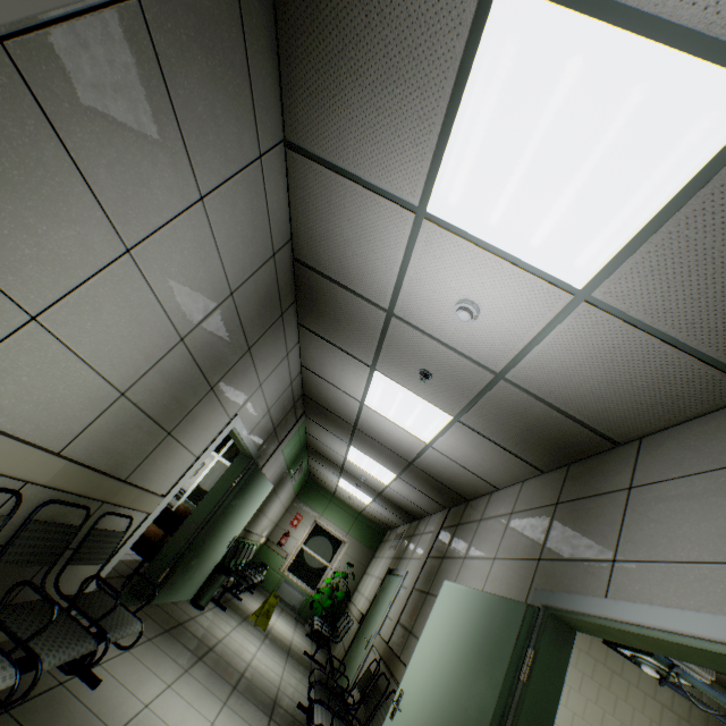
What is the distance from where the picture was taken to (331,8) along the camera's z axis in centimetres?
159

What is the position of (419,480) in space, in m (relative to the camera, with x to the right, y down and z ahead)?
(0.91, 1.90, 5.86)

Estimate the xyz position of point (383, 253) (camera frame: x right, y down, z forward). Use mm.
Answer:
(146, -762, 2525)

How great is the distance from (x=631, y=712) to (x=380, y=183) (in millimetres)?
7590

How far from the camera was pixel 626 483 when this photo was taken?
240 cm

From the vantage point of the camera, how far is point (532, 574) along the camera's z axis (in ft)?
9.23

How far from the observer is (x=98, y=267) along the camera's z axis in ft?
5.43

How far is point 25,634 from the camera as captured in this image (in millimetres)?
1836

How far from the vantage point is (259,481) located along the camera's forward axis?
5.79m

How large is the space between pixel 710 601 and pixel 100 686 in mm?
3840

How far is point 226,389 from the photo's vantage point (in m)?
3.42

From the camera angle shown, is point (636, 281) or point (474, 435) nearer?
point (636, 281)

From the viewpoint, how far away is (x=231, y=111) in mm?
1840

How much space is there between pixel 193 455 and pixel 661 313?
3.78 meters

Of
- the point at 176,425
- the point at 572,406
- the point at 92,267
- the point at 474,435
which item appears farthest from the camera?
the point at 474,435

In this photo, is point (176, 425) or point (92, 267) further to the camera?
point (176, 425)

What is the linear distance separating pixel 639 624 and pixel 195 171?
10.1 feet

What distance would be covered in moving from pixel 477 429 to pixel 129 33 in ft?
11.7

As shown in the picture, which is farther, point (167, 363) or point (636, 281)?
point (167, 363)

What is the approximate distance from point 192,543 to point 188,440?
2363 mm

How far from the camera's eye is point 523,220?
72.1 inches

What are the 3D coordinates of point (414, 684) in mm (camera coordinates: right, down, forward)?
(441, 2746, 3100)

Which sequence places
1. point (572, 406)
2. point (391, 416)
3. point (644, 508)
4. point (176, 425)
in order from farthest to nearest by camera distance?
1. point (391, 416)
2. point (176, 425)
3. point (572, 406)
4. point (644, 508)
